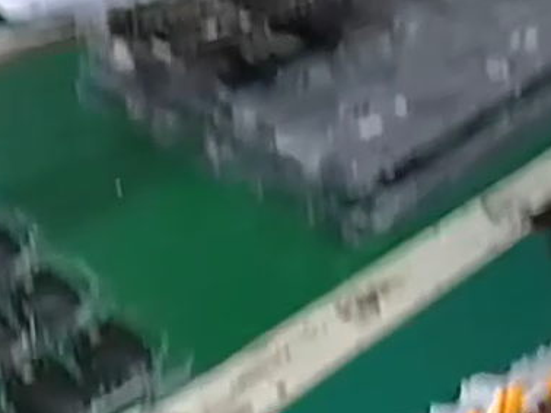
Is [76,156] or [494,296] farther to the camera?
[76,156]

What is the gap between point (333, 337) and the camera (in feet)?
1.870

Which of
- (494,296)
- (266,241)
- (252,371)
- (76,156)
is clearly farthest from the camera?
(76,156)

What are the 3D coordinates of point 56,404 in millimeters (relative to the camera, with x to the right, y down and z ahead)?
(-118, 106, 488)

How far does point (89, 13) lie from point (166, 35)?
0.083 meters

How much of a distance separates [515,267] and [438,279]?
6.3cm

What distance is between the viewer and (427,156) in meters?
0.671

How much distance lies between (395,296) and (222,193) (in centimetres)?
17.7

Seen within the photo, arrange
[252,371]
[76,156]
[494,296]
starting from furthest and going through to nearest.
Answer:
[76,156] > [494,296] > [252,371]

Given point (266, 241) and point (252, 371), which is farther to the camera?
point (266, 241)

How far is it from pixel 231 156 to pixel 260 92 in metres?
0.052

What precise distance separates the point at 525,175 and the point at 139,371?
1.259ft

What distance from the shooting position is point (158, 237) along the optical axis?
2.494 ft

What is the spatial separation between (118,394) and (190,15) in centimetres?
36.1

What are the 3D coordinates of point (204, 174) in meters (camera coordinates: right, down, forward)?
(-0.055, -0.024, 0.724)

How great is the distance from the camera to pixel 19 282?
0.558 m

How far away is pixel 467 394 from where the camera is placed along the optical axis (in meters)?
0.522

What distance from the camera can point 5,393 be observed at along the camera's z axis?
48.7 centimetres

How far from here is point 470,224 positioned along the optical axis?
26.96 inches

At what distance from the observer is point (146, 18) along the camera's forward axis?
0.756 metres

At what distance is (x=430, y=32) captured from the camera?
31.26 inches

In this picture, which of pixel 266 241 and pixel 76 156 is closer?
pixel 266 241

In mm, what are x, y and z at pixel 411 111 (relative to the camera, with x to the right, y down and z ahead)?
(103, -72, 740)
